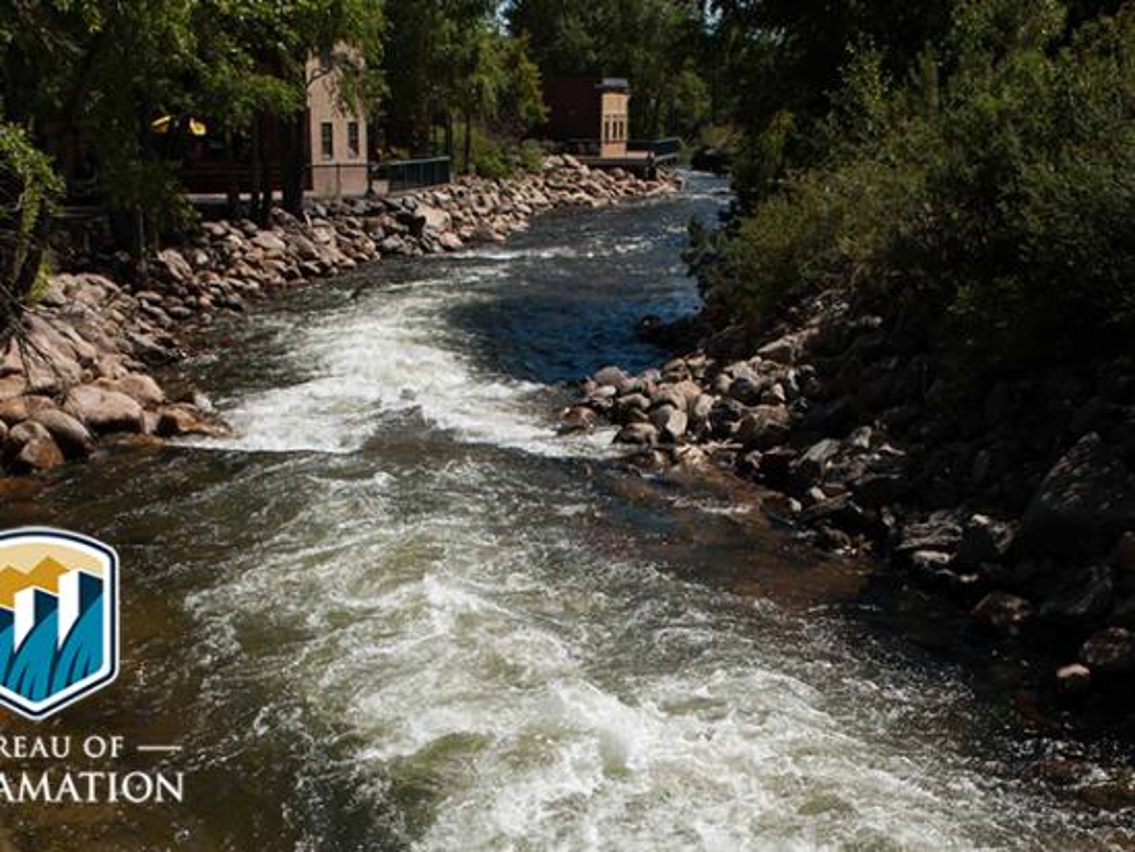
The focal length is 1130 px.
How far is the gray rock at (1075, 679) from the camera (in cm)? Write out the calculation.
Opposite edges: (1055, 678), (1091, 678)
Physical span ≈ 25.8 cm
Span in the image = 1091 - 1055 = 36 px
Distance from the camera = focal length · physical span / span in the image = 1130 · 25.8 / 36 = 809.8 cm
